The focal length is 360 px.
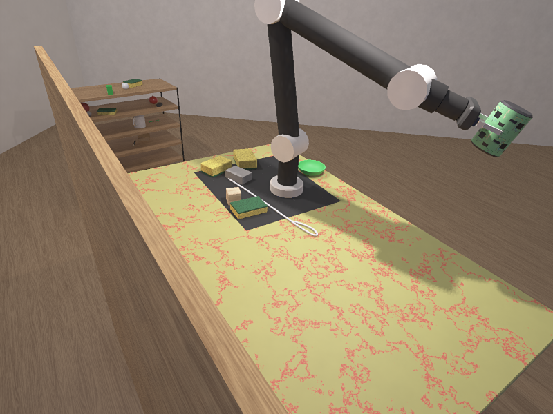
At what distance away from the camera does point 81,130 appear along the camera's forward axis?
1.654 feet

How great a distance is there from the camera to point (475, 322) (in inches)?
31.66

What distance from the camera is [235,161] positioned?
4.667ft

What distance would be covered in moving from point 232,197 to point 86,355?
1.003 metres

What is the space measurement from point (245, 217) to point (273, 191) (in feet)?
0.565

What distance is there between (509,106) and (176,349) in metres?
0.825

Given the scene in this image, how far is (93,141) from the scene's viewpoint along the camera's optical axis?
1.539 feet

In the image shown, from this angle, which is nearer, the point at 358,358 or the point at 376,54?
the point at 358,358

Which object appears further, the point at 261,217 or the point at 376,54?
the point at 261,217

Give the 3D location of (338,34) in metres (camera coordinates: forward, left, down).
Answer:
(0.886, -0.154, -0.428)

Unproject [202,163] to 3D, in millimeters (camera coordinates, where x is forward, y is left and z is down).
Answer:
(1317, 272, -160)

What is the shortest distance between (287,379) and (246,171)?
0.795 meters

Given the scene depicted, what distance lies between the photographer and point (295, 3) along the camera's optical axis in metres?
0.944

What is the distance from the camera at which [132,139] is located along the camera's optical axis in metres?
2.733

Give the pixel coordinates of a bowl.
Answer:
(311, 167)

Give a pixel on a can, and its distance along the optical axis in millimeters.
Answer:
[504, 122], 782 millimeters

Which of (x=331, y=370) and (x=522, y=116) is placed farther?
(x=522, y=116)

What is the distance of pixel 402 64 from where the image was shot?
830 millimetres

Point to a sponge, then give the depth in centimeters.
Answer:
[248, 207], 110.7 centimeters

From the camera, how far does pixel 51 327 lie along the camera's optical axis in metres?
1.617
